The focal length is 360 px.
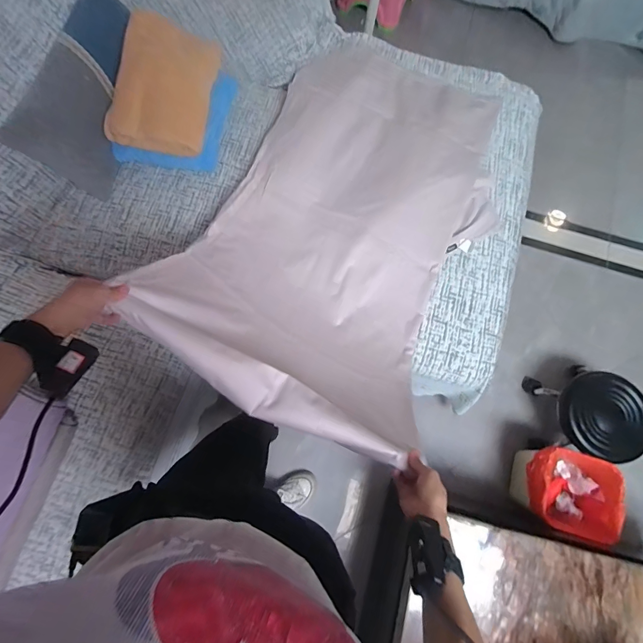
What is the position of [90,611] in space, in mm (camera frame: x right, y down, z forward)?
(-119, 149, 184)

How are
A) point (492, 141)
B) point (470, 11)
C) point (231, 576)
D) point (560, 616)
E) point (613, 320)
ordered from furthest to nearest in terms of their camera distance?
1. point (470, 11)
2. point (613, 320)
3. point (492, 141)
4. point (560, 616)
5. point (231, 576)

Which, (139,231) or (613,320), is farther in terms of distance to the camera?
(613,320)

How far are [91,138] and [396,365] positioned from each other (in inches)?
42.09

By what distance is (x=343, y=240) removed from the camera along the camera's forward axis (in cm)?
99.3

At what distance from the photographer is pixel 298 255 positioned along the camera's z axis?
97.3 centimetres

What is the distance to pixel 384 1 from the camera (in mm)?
1822

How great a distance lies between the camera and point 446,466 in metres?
1.30

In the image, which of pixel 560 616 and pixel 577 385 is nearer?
pixel 560 616

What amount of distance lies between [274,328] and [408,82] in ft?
3.21

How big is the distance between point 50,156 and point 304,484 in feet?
4.13

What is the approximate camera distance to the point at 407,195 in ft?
3.34

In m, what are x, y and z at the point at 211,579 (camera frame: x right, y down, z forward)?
(-0.068, 0.160, 0.222)

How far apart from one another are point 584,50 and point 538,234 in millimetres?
1171

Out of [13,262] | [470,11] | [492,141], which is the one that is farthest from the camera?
[470,11]

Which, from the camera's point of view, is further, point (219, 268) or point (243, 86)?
point (243, 86)

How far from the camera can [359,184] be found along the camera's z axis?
3.399 feet

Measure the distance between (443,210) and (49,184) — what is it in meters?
1.13

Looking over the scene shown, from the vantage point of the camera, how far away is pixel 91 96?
1000 millimetres

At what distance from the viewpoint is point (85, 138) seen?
3.376ft

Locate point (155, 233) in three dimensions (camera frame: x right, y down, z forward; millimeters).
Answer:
(-489, -259, 1055)

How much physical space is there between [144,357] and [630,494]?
176.3 cm

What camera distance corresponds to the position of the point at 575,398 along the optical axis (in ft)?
3.87
